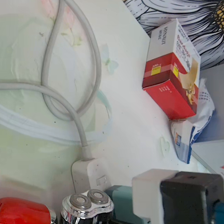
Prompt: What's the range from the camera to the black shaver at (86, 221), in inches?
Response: 8.8

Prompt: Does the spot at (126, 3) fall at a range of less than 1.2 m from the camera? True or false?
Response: True

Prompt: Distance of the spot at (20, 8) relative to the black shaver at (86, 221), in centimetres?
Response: 23.3

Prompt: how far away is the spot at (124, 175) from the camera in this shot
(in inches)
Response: 14.9

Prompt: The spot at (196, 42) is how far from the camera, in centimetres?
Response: 57.9

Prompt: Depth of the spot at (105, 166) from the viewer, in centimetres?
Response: 30.3

